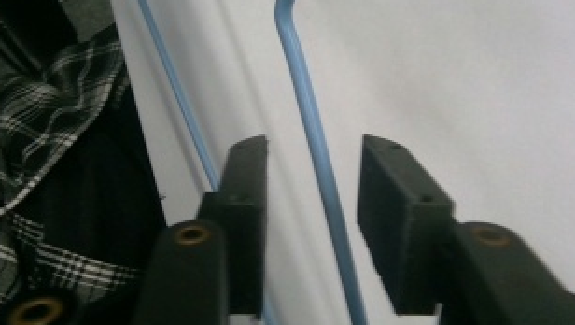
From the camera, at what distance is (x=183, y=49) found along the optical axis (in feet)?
0.86

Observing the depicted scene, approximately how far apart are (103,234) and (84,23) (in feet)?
3.46

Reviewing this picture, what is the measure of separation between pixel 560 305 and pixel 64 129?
12.12 inches

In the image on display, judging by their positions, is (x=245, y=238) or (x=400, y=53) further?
(x=400, y=53)

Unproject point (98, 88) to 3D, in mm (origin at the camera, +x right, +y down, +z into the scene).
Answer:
(-153, -60, 322)

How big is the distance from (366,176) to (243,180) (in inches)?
1.37

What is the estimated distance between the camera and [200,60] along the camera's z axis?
25.9 cm

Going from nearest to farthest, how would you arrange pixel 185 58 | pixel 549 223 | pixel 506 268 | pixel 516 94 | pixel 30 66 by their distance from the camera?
pixel 506 268, pixel 549 223, pixel 516 94, pixel 185 58, pixel 30 66

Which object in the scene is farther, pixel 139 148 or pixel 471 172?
pixel 139 148

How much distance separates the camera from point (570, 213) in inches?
8.14

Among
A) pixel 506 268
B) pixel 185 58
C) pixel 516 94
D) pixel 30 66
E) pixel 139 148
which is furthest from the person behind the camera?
pixel 30 66

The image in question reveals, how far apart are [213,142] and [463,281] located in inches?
7.56

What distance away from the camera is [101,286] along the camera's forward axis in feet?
0.79

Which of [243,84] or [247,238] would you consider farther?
[243,84]

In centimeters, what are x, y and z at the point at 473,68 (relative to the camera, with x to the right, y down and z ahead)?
(10.8, -5.5, 23.6)

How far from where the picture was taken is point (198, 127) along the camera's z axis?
0.24 meters

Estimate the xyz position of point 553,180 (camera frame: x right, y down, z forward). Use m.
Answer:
(0.138, 0.009, 0.212)

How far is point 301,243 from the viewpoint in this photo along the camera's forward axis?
218mm

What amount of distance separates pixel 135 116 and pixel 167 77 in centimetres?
7.9

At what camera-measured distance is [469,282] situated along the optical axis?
0.06 meters

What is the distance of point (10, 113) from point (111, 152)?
0.09 meters

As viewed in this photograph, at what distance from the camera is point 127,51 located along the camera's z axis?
0.882 ft

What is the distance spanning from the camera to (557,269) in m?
0.20
